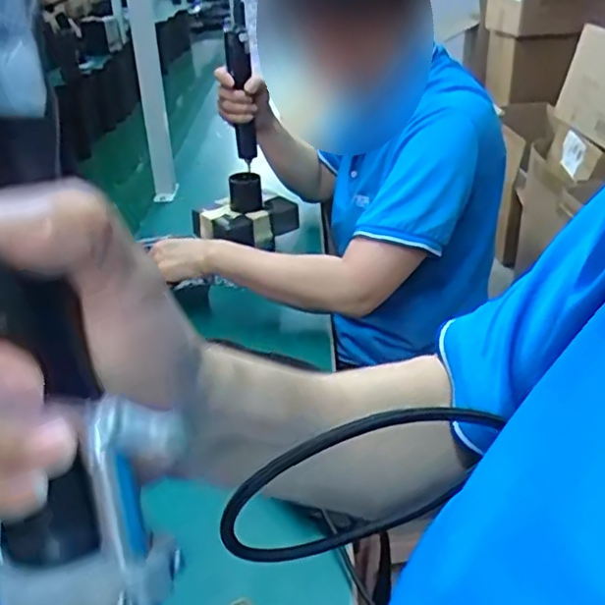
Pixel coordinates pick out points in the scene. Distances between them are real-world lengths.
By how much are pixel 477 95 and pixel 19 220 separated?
0.774 metres

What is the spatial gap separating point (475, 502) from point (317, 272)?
2.143ft

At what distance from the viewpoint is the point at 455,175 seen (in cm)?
80.6

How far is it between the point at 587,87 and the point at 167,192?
1365 millimetres

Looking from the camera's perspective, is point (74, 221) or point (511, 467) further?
point (511, 467)

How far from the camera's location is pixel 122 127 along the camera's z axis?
188.3 centimetres

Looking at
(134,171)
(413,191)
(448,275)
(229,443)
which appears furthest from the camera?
(134,171)

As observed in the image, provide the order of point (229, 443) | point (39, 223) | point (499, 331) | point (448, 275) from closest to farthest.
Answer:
point (39, 223) < point (229, 443) < point (499, 331) < point (448, 275)

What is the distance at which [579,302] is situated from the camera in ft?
0.780

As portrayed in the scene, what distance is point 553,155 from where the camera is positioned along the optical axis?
207.9cm

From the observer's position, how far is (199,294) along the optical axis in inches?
38.07

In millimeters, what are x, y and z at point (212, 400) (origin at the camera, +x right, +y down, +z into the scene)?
(-32, 35, 229)

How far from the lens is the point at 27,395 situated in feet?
0.543

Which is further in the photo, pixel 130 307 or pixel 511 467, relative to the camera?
pixel 511 467

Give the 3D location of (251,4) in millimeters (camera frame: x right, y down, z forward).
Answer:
(-122, -721, 1560)

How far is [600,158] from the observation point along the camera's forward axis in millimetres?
1892

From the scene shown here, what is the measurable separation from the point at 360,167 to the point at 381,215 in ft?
0.642

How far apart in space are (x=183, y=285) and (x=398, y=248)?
31.8 cm

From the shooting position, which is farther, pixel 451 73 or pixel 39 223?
pixel 451 73

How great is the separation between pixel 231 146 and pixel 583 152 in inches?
41.68

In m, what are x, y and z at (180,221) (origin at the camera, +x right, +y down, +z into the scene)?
(-0.268, -0.177, 1.412)

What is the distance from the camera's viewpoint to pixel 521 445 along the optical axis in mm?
219

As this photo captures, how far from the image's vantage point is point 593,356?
0.693 ft
